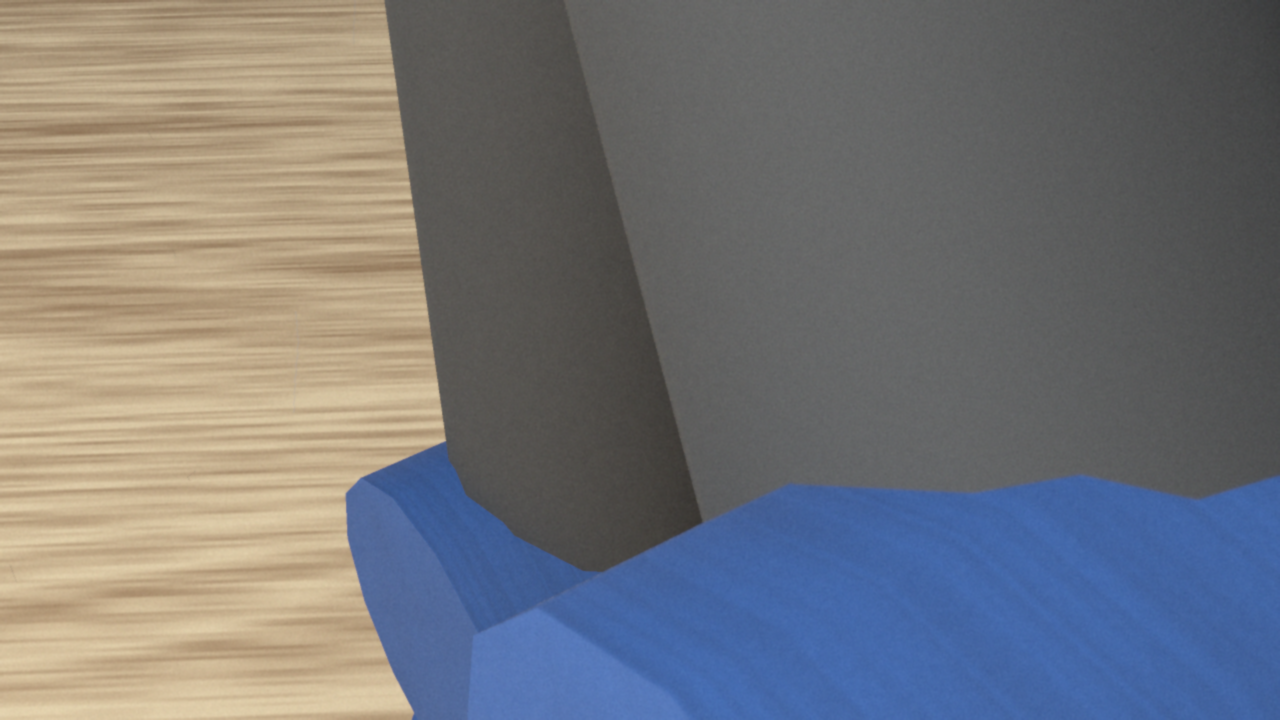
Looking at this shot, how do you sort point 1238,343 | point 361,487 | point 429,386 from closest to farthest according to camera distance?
point 1238,343
point 361,487
point 429,386

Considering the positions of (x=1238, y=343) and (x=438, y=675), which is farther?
(x=438, y=675)

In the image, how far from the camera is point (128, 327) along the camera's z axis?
0.696 metres

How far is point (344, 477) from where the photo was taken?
63.0 cm

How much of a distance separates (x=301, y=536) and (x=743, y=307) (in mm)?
480

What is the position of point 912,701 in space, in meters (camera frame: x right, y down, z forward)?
(0.019, 0.024, 0.118)

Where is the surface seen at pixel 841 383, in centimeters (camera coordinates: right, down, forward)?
(1.7, 0.2, 14.5)

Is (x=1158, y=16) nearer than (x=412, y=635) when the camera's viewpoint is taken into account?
Yes

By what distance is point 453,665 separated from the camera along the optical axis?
40.6cm

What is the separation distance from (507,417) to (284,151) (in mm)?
459

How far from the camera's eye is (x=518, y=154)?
322mm

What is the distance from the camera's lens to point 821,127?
0.145 metres

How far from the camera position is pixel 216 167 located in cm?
78.2

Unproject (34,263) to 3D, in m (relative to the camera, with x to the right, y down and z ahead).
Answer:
(-0.260, -0.041, 0.728)

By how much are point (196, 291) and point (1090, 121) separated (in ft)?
2.022

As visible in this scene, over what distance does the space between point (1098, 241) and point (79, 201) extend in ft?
2.268

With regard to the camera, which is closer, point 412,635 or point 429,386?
point 412,635

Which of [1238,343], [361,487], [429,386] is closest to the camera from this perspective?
[1238,343]

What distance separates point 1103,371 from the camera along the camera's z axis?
13.6 centimetres

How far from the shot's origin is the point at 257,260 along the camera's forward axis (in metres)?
0.729

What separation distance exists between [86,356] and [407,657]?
299 mm

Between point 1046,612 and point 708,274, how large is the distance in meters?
0.047

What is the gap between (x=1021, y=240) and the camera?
13.9 cm
